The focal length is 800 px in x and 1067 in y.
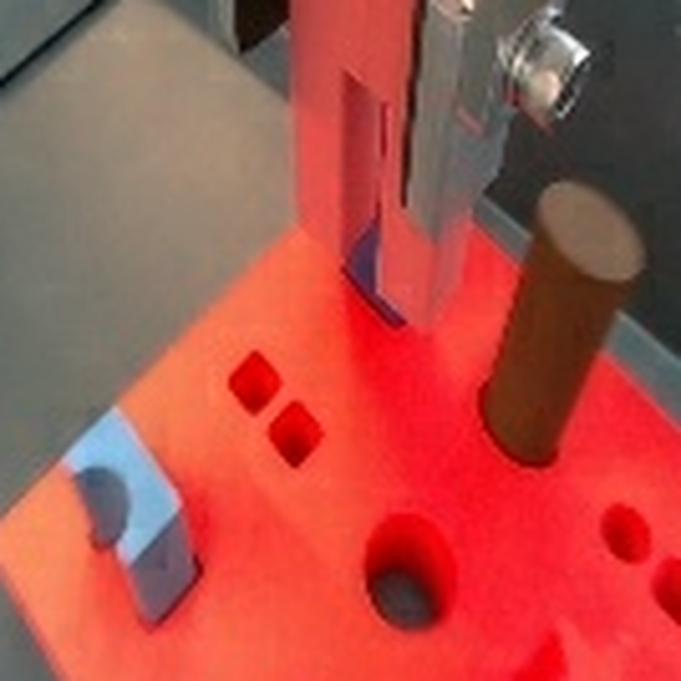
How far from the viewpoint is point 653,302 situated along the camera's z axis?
40.9 cm

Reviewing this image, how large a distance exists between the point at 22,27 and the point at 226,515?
290 millimetres

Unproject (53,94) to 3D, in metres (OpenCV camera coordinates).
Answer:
(-0.174, -0.112, 0.465)

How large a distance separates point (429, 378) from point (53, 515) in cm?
15.9

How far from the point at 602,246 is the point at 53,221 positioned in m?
0.300

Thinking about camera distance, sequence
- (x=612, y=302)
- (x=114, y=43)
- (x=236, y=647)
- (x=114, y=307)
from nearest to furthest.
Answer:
(x=612, y=302)
(x=236, y=647)
(x=114, y=307)
(x=114, y=43)

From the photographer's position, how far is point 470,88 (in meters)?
0.118

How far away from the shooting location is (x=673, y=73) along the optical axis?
35.0 centimetres

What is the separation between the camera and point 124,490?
10.90 inches

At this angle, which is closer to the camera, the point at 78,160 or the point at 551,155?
the point at 551,155

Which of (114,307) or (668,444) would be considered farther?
(114,307)

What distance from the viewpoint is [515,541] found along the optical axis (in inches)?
12.57

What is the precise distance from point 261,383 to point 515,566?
121 millimetres

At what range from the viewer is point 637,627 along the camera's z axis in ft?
1.010

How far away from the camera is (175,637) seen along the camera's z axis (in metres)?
0.298

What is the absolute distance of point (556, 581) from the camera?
1.029ft

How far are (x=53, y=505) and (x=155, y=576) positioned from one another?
0.215 feet

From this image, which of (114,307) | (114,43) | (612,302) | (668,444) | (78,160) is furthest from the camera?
(114,43)

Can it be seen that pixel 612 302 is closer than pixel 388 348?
Yes

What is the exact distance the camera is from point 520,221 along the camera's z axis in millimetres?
437

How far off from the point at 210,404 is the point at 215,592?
0.060m

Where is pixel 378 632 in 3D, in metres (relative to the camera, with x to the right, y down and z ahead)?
(0.014, 0.081, 0.303)

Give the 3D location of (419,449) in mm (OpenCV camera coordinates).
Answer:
(32, 33, 332)
